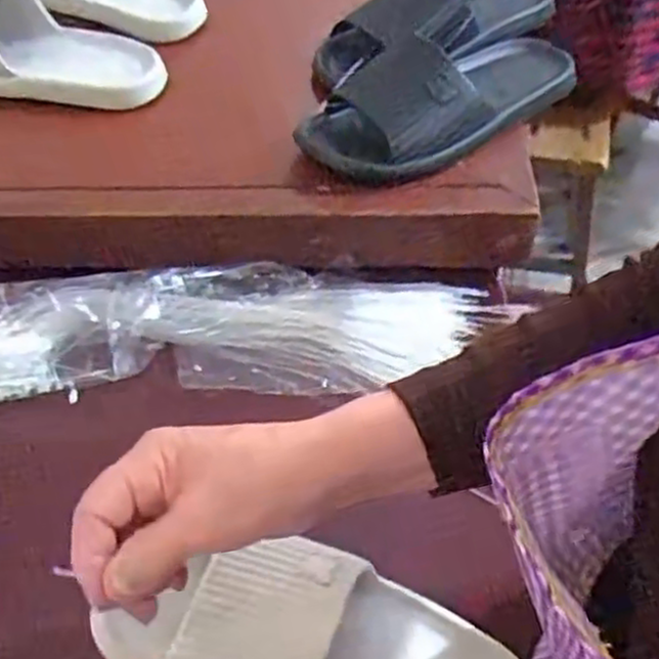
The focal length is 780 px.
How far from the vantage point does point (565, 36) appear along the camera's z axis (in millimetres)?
1203

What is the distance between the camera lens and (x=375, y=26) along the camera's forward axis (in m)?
0.755

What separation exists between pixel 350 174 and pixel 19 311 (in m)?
0.295

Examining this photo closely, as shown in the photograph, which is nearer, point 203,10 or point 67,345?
point 67,345

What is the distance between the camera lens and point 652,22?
4.140ft

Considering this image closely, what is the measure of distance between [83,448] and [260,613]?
25.5cm

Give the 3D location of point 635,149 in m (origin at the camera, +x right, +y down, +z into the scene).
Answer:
(0.779, -0.454, 2.044)

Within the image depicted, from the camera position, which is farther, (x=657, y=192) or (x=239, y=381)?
(x=657, y=192)

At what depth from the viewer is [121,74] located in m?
0.738

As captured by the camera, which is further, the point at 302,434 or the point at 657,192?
the point at 657,192

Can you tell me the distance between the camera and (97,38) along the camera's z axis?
2.562 ft

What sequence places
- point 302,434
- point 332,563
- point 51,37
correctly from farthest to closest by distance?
1. point 51,37
2. point 332,563
3. point 302,434

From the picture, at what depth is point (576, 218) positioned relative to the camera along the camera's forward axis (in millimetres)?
1241

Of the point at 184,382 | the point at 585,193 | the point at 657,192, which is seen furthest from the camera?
the point at 657,192

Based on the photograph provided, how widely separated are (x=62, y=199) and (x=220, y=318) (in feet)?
0.546

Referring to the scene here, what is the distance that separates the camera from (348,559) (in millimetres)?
442

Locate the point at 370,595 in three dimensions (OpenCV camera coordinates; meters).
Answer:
(0.025, 0.161, 0.463)

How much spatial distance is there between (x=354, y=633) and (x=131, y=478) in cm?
19.4

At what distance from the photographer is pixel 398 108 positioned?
2.279 feet

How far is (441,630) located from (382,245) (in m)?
0.333

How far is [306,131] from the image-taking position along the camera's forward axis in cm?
68.9

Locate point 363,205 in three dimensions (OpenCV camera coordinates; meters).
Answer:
(0.028, -0.103, 0.661)

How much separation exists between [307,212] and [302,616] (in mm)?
354
